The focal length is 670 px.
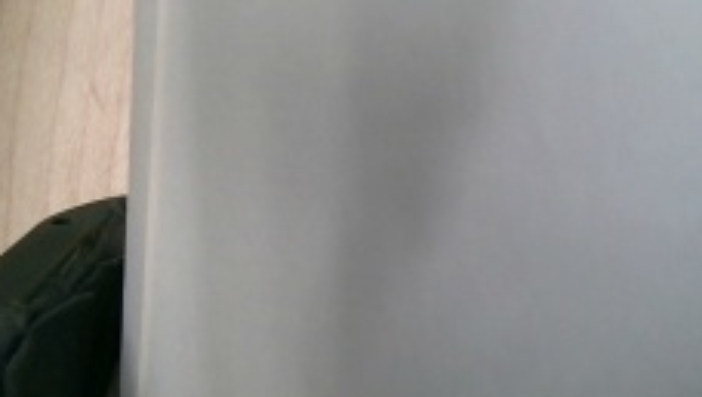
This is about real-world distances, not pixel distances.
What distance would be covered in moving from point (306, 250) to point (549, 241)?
1.6cm

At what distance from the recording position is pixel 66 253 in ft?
0.230

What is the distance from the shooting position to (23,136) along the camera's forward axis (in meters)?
0.147

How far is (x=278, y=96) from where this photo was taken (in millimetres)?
43

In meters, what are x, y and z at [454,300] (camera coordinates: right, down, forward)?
(0.007, 0.007, 0.044)

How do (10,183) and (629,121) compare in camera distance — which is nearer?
(629,121)

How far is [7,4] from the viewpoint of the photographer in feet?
0.497

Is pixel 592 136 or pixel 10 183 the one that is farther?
pixel 10 183

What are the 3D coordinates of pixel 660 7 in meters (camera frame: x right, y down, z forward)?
(0.018, -0.011, 0.039)

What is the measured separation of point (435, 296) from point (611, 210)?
1.2 centimetres

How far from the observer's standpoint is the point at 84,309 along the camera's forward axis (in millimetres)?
66

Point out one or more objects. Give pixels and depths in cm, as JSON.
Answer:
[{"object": "cup", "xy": [500, 207], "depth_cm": 4.2}]

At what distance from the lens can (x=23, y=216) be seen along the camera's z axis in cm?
14.5

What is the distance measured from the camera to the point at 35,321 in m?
0.060

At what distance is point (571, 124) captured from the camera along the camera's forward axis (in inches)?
1.61

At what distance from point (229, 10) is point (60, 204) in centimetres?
11.7

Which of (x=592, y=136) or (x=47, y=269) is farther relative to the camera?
(x=47, y=269)
